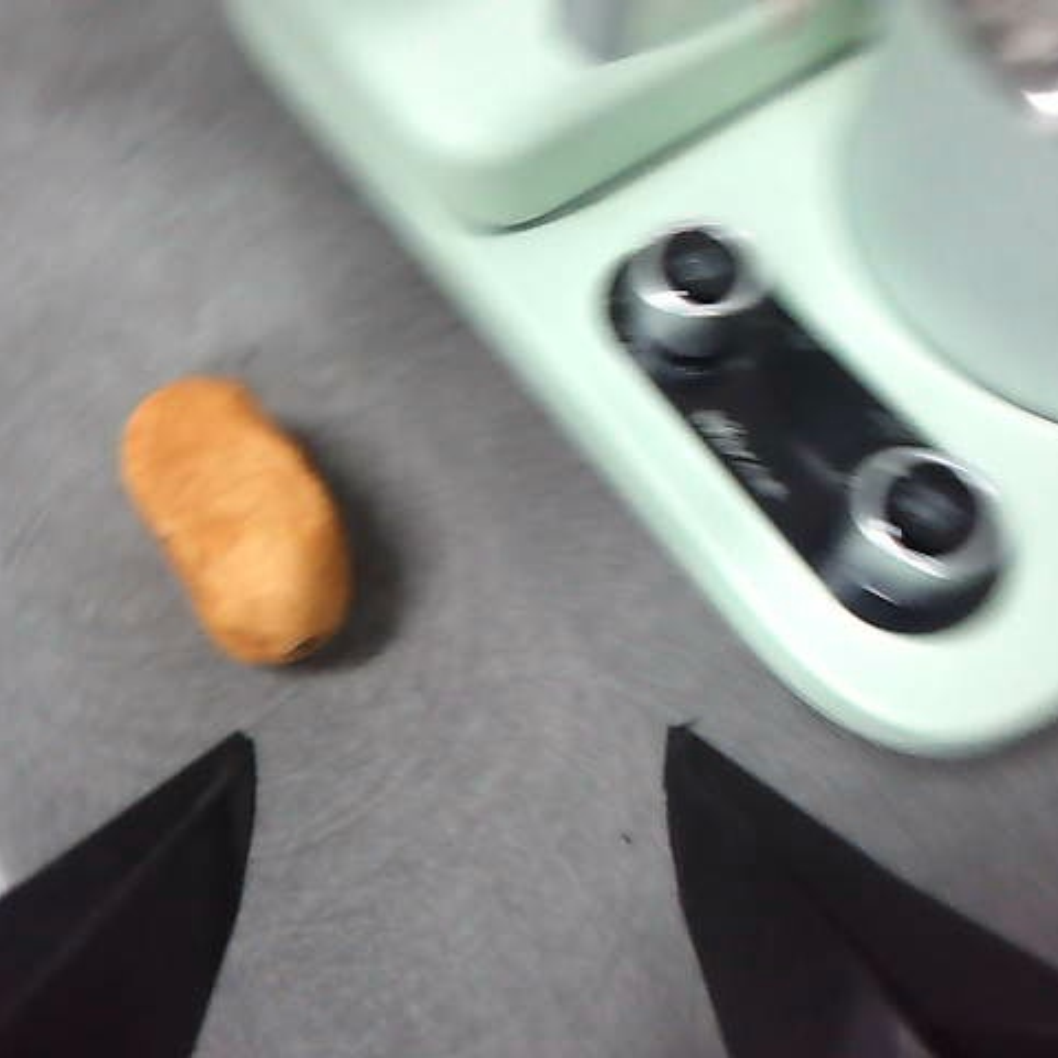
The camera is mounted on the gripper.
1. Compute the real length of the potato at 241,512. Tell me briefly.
I'd say 8.9 centimetres.
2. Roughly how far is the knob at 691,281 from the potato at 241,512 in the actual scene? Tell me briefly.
Close to 13.7 centimetres.
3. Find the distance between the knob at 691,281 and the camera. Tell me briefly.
26.6 centimetres from the camera.
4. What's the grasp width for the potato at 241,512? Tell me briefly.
4.7 centimetres, roughly.
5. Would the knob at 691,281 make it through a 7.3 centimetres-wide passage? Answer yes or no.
Yes
